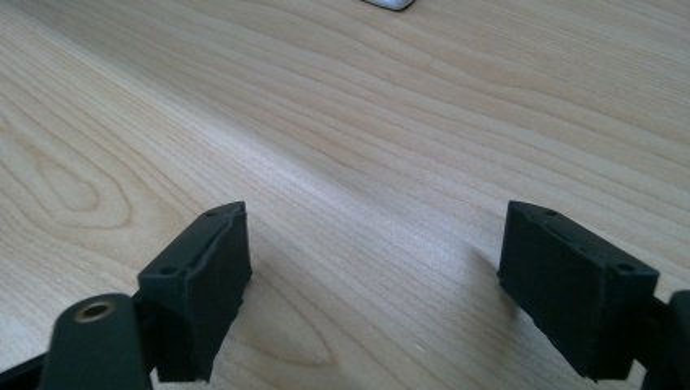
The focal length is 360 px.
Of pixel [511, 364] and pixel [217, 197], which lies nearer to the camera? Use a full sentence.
Measured from the camera, the closer of pixel [511, 364] and pixel [217, 197] is pixel [511, 364].
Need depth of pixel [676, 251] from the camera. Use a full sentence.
Measured from the camera, pixel [676, 251] is 0.109m away.
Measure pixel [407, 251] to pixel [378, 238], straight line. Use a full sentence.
Taking depth into account, pixel [407, 251] and pixel [378, 238] are 0.010m apart.
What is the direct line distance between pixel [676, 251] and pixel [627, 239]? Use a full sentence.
Taking depth into account, pixel [676, 251] and pixel [627, 239] are 0.014m apart.
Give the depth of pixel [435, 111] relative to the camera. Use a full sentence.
Measured from the camera, pixel [435, 111] is 0.136m away.
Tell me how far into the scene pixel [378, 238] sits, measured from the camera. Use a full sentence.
The z-distance from the camera to pixel [378, 238] is 0.109m.
